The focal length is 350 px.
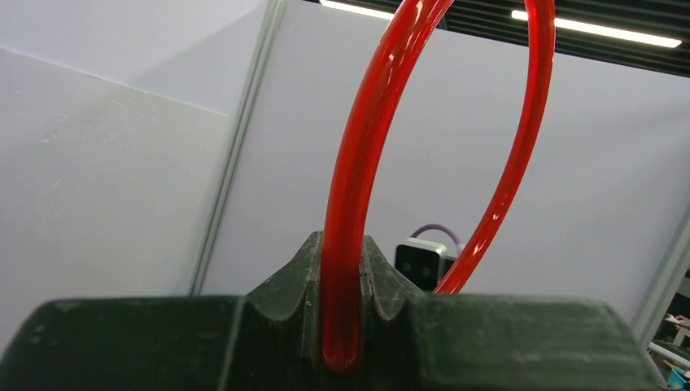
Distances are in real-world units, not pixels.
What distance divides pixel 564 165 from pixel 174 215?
90.6 centimetres

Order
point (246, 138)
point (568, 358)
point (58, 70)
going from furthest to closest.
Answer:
point (246, 138) > point (58, 70) > point (568, 358)

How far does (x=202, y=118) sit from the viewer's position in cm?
85.5

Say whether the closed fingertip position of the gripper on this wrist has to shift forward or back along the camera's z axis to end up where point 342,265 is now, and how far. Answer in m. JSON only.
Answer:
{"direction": "back", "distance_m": 0.044}

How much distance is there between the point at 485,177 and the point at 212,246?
2.509 feet

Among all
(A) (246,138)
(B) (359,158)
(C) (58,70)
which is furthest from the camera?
(A) (246,138)

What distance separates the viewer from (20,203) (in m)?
0.57

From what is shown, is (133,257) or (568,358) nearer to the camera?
(568,358)

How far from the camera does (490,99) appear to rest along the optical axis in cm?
76.8

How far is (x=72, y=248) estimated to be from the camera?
66.9 centimetres

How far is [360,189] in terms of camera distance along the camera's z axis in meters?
0.10

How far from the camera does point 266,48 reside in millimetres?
934

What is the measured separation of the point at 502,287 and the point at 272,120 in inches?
27.69

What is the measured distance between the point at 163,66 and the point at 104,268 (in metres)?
0.45

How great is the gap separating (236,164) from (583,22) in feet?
8.69

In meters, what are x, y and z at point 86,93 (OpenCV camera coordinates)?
(-0.447, -0.178, 0.601)

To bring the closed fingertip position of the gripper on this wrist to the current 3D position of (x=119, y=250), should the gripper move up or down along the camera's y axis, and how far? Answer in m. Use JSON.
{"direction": "down", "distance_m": 0.100}

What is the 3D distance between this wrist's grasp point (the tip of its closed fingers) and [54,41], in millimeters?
646

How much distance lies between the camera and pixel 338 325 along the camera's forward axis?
0.11 meters

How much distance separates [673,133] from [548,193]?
23.9 centimetres

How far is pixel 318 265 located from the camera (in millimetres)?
104

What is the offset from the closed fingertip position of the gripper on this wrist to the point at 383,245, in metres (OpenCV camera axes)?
(0.097, 0.101, 0.707)

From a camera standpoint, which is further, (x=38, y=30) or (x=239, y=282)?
(x=239, y=282)

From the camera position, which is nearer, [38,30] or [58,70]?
[38,30]

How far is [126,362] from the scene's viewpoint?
3.1 cm

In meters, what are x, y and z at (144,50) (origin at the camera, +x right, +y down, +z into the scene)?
(-0.385, -0.279, 0.667)

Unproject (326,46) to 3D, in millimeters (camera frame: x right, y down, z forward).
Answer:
(-47, -382, 895)
